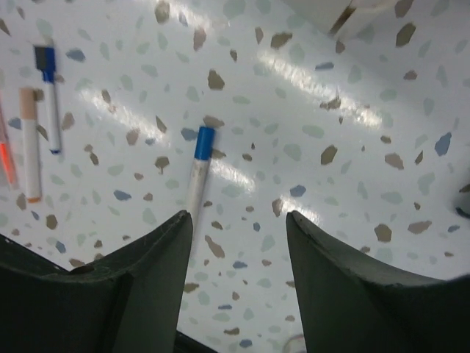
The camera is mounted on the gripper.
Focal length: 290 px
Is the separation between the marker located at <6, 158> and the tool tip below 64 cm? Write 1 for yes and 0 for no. 1
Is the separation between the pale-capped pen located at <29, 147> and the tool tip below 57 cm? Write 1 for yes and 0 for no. 1
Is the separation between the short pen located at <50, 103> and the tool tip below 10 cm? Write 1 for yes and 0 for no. 0
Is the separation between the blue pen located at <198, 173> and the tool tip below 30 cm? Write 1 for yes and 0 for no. 1
